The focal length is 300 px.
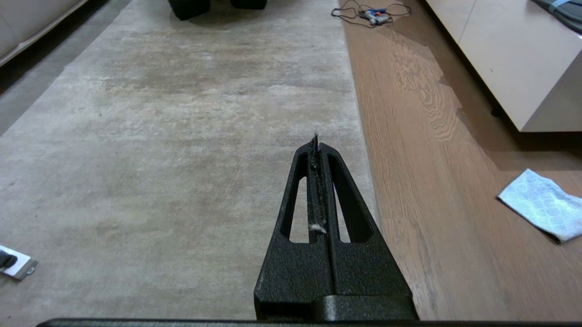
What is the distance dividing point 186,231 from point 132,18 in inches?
65.76

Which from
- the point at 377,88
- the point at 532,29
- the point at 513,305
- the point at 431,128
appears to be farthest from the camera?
the point at 377,88

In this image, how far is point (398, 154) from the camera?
3.380ft

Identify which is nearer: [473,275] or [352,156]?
[473,275]

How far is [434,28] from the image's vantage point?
1.627 m

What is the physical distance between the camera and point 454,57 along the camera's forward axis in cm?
142.8

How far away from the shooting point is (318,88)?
4.244 feet

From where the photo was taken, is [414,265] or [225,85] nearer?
[414,265]

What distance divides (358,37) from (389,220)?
1.144m

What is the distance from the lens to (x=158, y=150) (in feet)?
3.541

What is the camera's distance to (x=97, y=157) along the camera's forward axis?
1.066 metres

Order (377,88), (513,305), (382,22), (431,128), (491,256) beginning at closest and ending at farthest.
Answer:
1. (513,305)
2. (491,256)
3. (431,128)
4. (377,88)
5. (382,22)

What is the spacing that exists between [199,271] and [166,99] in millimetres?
821

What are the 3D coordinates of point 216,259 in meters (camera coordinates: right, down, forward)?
(-0.204, 0.246, 0.803)

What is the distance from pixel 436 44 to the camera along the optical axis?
1.511 metres

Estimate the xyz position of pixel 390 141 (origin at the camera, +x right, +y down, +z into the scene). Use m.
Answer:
(0.367, -0.102, 1.071)

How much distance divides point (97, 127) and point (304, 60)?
38.08 inches

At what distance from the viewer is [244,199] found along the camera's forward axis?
3.039 ft

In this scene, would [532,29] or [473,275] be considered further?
[532,29]

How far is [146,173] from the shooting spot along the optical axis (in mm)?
1011

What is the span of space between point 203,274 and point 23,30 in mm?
1534

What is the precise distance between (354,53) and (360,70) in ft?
0.527

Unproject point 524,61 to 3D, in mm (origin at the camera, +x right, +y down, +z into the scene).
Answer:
(726, -338, 895)
